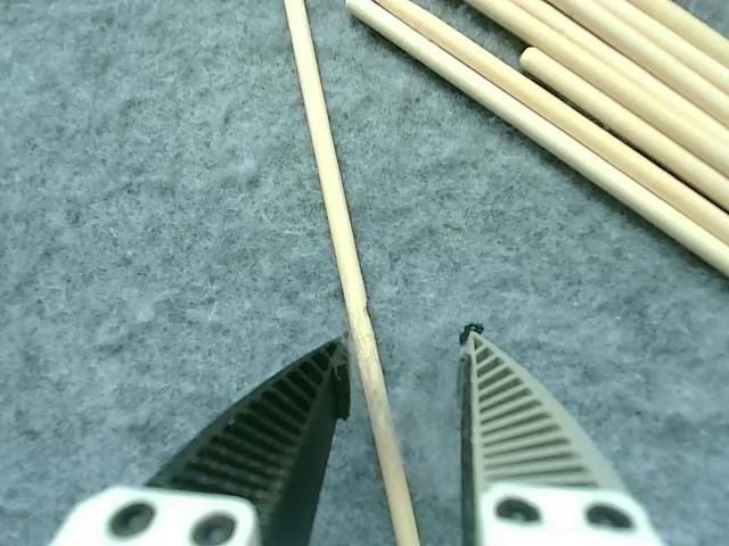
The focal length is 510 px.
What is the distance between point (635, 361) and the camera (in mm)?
127

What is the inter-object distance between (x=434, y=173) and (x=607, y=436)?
0.079m

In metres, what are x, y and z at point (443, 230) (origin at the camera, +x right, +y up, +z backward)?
(0.021, 0.011, -0.137)

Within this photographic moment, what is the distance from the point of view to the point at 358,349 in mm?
136

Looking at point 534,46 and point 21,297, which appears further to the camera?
point 21,297

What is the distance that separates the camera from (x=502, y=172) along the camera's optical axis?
5.37 inches

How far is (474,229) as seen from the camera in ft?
0.447

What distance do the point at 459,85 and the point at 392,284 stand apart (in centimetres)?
5.6

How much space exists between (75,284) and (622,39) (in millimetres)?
163

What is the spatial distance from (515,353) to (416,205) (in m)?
0.046

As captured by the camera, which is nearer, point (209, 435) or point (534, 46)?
point (209, 435)

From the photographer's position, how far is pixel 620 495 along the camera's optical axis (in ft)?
0.251

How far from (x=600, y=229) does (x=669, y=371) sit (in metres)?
0.038

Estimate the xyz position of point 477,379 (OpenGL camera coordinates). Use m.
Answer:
(0.024, -0.023, -0.109)

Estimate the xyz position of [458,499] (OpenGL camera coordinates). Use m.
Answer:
(0.023, -0.057, -0.130)

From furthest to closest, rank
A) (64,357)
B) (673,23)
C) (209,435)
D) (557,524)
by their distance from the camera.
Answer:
(64,357) > (673,23) > (209,435) > (557,524)

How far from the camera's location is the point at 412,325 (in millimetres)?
136

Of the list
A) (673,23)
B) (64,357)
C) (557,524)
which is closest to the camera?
(557,524)

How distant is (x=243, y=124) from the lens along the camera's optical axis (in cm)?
14.8

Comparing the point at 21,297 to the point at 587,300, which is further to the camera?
the point at 21,297

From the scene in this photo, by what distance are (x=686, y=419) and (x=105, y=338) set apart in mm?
155

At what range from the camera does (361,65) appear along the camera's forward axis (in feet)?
0.474

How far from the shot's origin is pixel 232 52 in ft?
0.493
